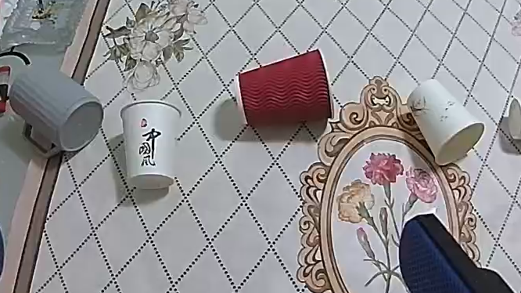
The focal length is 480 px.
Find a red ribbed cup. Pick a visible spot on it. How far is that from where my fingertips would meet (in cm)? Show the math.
Where the fingertips would meet: pixel (197, 202), depth ≈ 13.1 cm
Red ribbed cup: pixel (284, 88), depth ≈ 54.3 cm
Ahead = object depth − fingertip depth = 54.3 − 13.1 = 41.2 cm
Right of the fingertips ≈ 9.8 cm
Down from the fingertips ≈ -2.2 cm
Total distance = √(ahead² + right² + down²) = √(41.2² + 9.8² + (-2.2)²) = 42.4 cm
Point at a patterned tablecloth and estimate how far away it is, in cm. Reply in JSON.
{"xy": [196, 251], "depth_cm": 50.6}
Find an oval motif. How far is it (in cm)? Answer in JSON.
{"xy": [386, 244], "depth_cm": 48.1}
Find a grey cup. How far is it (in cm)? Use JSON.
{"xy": [57, 111], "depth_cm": 55.1}
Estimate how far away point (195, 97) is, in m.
0.630
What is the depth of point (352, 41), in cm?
65.9
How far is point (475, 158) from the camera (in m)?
0.526
